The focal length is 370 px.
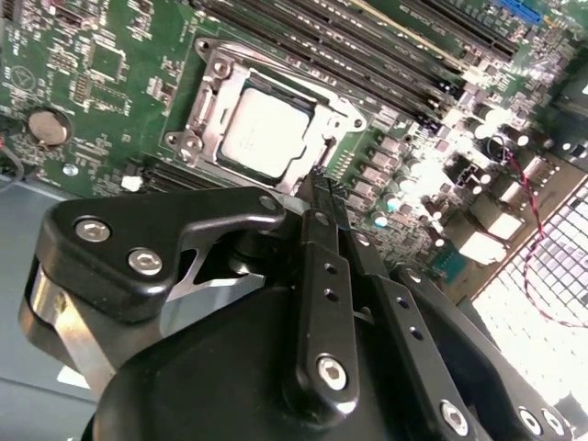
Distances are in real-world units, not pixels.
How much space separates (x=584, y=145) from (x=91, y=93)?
0.272 meters

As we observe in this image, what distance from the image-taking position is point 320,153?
0.715 feet

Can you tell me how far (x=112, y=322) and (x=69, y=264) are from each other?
14mm

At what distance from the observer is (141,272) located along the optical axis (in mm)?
69

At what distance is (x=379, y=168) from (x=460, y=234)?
0.067 meters

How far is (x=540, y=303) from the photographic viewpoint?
0.190 metres

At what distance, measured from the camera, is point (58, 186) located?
231 millimetres

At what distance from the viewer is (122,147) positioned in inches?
8.58

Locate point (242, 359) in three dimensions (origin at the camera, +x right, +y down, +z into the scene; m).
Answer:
(-0.009, 0.025, 0.066)

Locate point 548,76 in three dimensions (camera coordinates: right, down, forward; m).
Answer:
(0.143, -0.079, 0.201)

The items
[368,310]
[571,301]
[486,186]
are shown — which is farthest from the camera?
[486,186]

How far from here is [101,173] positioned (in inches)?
8.92

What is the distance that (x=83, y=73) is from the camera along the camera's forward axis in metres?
0.197

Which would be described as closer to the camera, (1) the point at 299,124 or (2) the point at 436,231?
(1) the point at 299,124

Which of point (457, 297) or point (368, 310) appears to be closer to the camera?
point (368, 310)

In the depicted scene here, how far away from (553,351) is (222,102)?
0.210m

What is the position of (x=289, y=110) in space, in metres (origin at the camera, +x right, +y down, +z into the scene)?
(-0.001, -0.059, 0.200)

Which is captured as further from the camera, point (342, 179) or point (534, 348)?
point (342, 179)

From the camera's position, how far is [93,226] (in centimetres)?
7.3

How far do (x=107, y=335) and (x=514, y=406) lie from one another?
8.4 cm

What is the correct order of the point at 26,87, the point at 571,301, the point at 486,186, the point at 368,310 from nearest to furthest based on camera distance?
the point at 368,310 → the point at 571,301 → the point at 26,87 → the point at 486,186

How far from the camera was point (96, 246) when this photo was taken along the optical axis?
0.069 metres

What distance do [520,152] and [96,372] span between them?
0.790 ft
